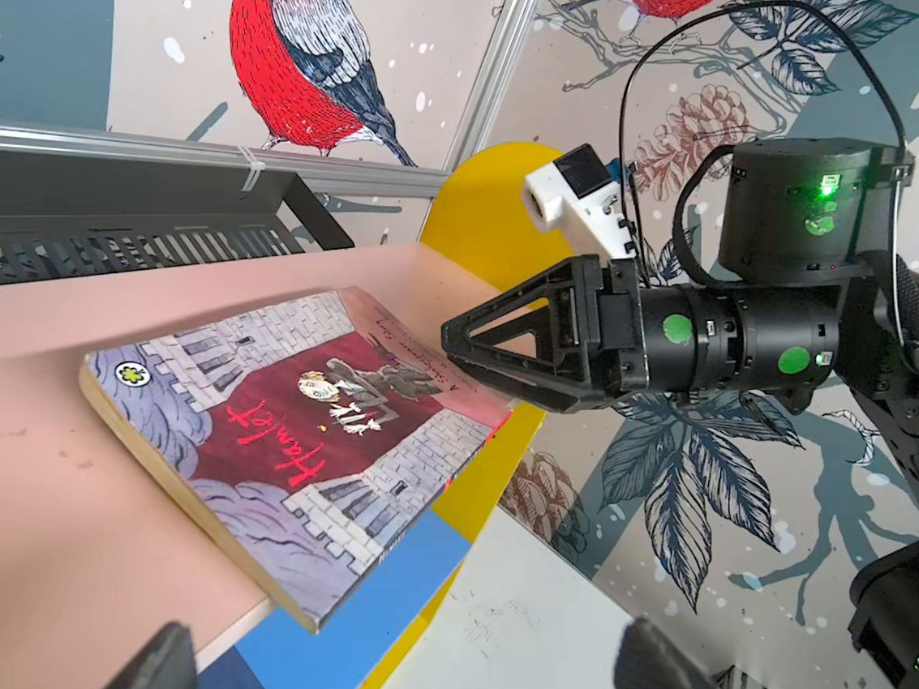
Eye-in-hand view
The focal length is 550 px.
gripper pushed 60 millimeters where it points... still short of the book? Write 1 for yes and 0 for no.
1

Operator question: is the book on the right of the gripper? Write 1 for yes and 0 for no.
0

